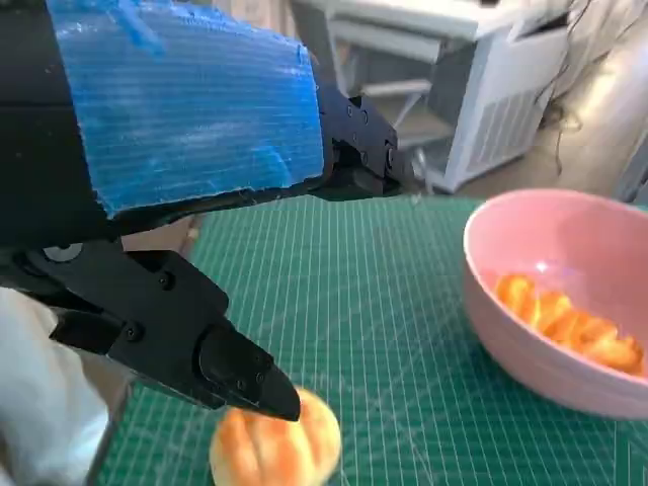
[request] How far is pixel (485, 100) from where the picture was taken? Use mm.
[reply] 1429 millimetres
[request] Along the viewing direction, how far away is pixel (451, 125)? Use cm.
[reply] 148.3 centimetres
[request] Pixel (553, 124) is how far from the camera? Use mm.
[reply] 2208 millimetres
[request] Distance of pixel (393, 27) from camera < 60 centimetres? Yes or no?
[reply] no
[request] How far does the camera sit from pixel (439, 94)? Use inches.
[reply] 56.7 inches
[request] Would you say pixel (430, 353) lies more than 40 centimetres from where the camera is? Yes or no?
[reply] no
